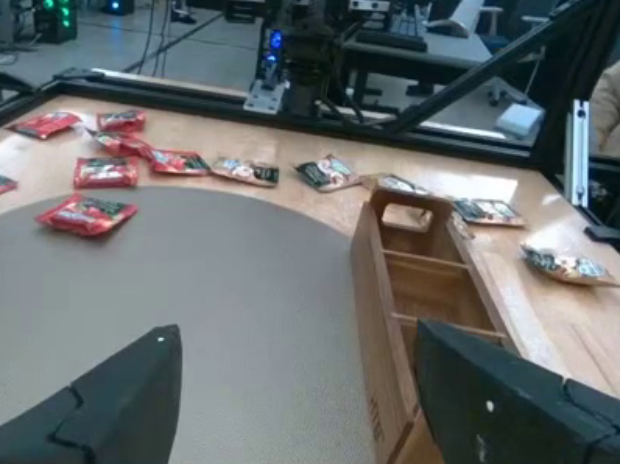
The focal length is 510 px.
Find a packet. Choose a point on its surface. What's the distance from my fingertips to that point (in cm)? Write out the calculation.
Where the fingertips would meet: at (294, 334), depth ≈ 11.0 cm
Packet: at (103, 172), depth ≈ 53.1 cm
Forward = object depth - fingertip depth = 53.1 - 11.0 = 42.1 cm
Right of the fingertips ≈ -16.1 cm
Down from the fingertips ≈ -9.7 cm
Total distance = √(forward² + right² + down²) = √(42.1² + (-16.1)² + (-9.7)²) = 46.1 cm
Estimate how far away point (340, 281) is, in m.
0.420
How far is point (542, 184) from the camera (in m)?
0.674
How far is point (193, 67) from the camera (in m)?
3.818
